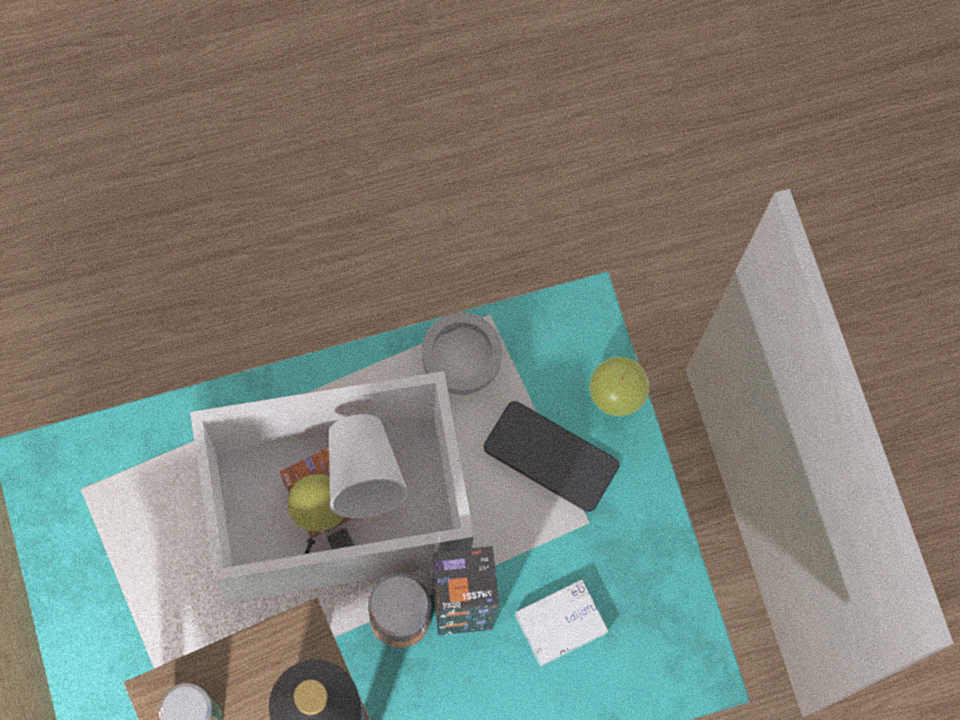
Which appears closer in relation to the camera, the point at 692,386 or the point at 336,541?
the point at 336,541

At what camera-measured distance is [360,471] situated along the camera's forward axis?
7.301 feet

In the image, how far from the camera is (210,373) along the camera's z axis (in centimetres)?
320.2

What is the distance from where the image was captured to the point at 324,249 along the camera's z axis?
326.7cm

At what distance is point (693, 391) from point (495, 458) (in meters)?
0.853

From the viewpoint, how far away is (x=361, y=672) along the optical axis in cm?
236.2

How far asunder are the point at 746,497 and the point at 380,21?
1052 millimetres

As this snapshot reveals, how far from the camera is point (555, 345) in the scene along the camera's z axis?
2.484 meters

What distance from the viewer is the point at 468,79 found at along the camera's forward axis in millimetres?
3361

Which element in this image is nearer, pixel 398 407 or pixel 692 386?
pixel 398 407

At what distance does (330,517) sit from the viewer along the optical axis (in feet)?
7.484

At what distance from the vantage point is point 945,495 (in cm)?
318.7

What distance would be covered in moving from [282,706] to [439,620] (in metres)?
0.432

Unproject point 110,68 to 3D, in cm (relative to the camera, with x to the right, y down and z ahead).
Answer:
(-63.4, -50.0, 334.4)

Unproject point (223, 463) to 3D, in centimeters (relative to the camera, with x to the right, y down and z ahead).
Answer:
(-31.9, 12.9, 242.3)

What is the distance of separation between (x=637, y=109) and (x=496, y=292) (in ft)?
1.356
